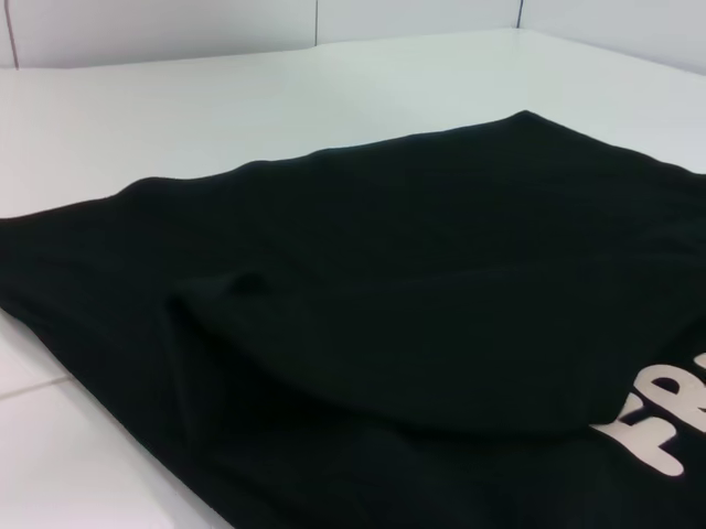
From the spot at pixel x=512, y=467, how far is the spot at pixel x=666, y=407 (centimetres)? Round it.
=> 9
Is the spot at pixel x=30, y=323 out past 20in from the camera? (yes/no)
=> no
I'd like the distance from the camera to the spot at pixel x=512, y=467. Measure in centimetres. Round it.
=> 27
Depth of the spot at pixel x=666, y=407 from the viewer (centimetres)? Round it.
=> 31
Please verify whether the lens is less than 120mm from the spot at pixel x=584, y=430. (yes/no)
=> no
